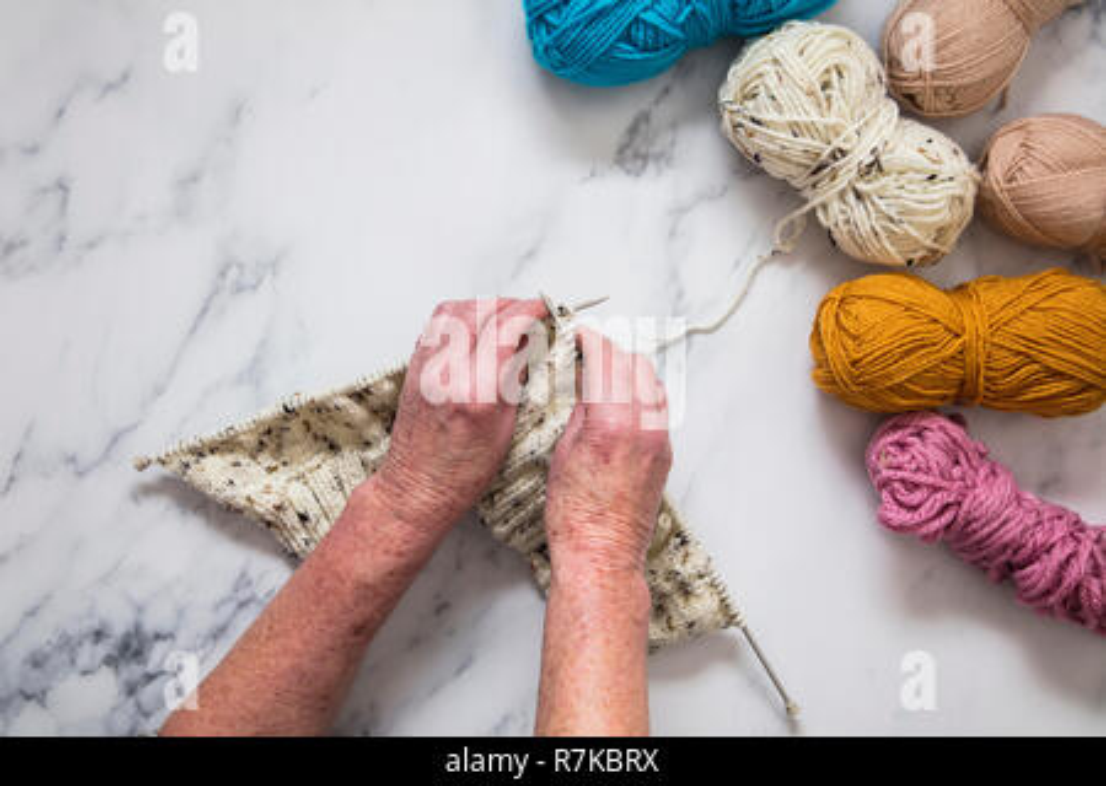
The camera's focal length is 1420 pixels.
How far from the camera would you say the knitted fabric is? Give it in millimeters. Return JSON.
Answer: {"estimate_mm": 831}
